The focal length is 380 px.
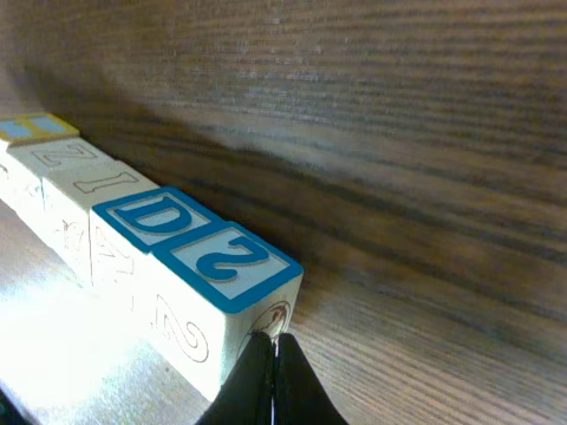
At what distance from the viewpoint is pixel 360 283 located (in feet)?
0.330

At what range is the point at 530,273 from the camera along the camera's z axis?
76 millimetres

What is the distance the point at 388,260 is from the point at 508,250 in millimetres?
26

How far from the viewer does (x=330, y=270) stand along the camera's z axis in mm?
105

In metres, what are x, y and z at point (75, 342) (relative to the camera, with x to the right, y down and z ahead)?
(-0.135, 0.084, 0.242)

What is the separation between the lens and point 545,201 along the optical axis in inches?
2.83

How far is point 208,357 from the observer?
0.091 meters

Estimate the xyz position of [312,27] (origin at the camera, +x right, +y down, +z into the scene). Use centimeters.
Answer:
(0.7, -4.4, 9.0)

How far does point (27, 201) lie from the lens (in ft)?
0.456

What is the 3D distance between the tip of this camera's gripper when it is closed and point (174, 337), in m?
0.025

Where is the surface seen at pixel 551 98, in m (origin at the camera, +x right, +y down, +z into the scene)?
(0.046, -0.020, 0.067)

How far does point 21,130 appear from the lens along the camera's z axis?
0.154m

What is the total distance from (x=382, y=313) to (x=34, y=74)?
19.5 centimetres

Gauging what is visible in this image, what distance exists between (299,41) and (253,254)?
0.185 feet

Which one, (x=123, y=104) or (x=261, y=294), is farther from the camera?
(x=123, y=104)

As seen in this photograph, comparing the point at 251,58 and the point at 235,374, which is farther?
the point at 251,58

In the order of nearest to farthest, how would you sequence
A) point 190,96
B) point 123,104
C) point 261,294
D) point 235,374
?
point 235,374 < point 261,294 < point 190,96 < point 123,104

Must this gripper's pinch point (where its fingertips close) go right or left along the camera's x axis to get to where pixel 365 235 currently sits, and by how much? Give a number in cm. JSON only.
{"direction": "right", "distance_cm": 2.4}

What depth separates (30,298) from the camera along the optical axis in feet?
0.903

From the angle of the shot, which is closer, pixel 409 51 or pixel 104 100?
pixel 409 51

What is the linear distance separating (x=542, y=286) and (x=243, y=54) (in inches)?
3.50

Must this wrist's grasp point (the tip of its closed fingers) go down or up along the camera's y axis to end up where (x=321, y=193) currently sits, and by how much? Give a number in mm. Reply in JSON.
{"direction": "up", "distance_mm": 40}

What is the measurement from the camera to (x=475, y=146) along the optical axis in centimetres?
7.6

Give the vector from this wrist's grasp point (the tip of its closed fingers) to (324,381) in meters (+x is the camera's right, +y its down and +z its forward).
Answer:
(0.016, 0.017, 0.022)

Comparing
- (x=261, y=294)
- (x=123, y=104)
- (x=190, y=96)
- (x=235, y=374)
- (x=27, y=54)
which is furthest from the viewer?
(x=27, y=54)

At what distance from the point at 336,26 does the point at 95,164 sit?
0.106 meters

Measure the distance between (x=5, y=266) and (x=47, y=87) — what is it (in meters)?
0.189
